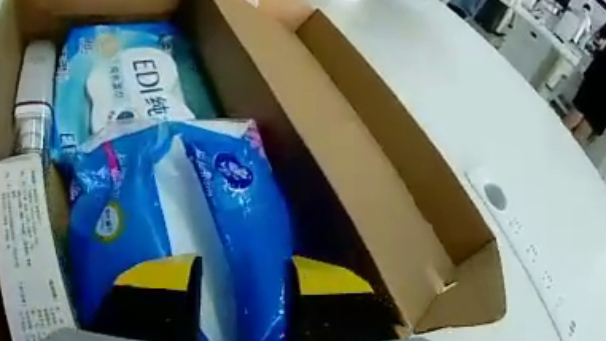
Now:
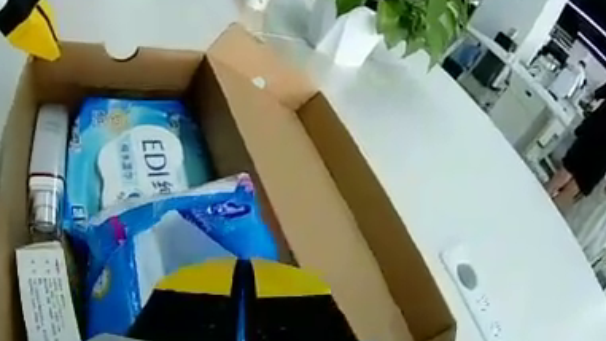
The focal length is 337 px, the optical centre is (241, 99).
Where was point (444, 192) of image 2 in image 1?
[460, 113]
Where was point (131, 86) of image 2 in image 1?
[118, 12]
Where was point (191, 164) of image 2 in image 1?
[187, 80]
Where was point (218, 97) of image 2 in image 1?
[211, 10]
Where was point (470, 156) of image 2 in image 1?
[481, 83]
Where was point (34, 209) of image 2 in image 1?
[20, 138]
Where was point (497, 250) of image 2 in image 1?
[521, 174]
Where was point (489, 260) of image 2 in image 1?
[515, 183]
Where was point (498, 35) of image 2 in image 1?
out of view
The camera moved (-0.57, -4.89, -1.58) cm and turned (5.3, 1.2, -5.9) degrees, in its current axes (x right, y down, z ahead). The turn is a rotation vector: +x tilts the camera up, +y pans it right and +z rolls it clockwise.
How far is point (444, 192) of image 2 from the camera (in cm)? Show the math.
Match in image 1: (460, 113)
Lens distortion: too large to triangulate
Depth by eye ≈ 42.3 cm
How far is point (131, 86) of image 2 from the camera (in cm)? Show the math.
Match in image 1: (118, 12)
Lens distortion: too large to triangulate
Depth by eye ≈ 28.7 cm
